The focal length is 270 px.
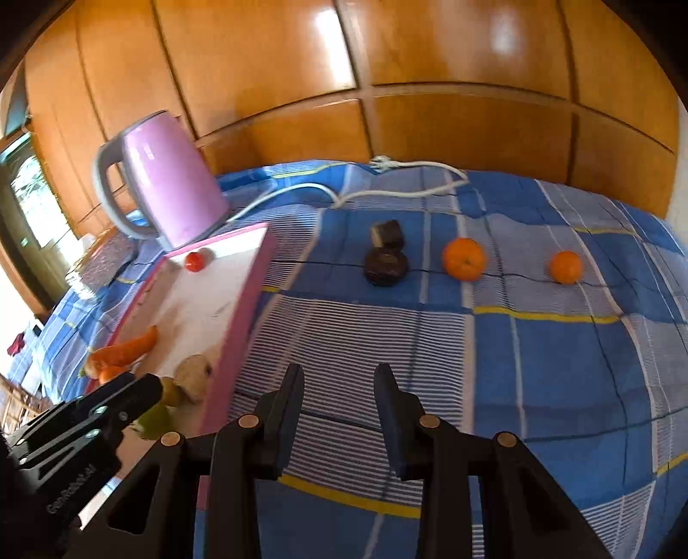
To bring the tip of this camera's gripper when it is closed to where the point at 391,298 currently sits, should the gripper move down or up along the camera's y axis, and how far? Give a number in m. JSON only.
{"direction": "up", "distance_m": 0.037}

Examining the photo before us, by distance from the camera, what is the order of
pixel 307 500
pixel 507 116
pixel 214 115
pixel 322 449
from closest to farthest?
1. pixel 307 500
2. pixel 322 449
3. pixel 507 116
4. pixel 214 115

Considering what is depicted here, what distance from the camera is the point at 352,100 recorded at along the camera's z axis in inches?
14.10

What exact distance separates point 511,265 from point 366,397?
0.628 ft

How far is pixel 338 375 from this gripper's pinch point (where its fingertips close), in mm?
55

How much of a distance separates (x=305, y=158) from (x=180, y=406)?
18.25 inches

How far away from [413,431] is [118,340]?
32.6 centimetres

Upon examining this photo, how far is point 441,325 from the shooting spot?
19.5 centimetres

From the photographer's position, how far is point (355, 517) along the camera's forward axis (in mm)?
109

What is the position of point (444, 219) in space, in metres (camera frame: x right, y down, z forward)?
(0.126, -0.094, 0.285)

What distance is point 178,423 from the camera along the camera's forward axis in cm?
16.5

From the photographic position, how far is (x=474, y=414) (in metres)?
0.138

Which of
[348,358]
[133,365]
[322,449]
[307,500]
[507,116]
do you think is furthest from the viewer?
[507,116]

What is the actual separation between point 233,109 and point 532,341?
0.600 meters

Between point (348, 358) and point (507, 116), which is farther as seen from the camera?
point (507, 116)

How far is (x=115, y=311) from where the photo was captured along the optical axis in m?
0.330

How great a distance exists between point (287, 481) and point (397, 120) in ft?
1.627

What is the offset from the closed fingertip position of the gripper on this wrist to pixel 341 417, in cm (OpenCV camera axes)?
(0.1, 3.9, 2.8)

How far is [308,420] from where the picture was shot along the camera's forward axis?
0.523 feet

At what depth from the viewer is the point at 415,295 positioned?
0.223 m

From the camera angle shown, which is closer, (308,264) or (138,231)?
(308,264)

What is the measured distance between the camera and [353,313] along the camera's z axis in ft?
0.728

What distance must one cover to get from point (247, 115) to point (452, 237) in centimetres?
44.8

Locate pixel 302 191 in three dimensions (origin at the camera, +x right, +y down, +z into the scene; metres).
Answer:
(-0.062, -0.186, 0.429)

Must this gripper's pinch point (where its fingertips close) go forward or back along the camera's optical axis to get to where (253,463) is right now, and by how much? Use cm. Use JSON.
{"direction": "back", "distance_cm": 7.0}

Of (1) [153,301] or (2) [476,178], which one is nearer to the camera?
(1) [153,301]

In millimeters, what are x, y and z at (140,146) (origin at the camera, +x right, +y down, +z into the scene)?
(-293, -226, 260)
